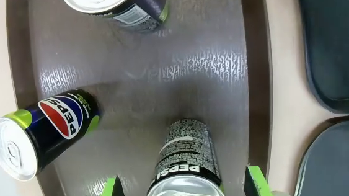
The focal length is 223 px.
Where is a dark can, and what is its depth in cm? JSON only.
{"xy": [186, 181], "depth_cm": 12.7}
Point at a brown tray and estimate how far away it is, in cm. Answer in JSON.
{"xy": [239, 81], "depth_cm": 22.4}
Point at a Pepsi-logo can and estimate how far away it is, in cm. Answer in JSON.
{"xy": [41, 137], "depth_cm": 14.4}
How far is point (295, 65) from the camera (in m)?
0.215
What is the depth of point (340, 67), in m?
0.205
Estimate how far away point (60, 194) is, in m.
0.289
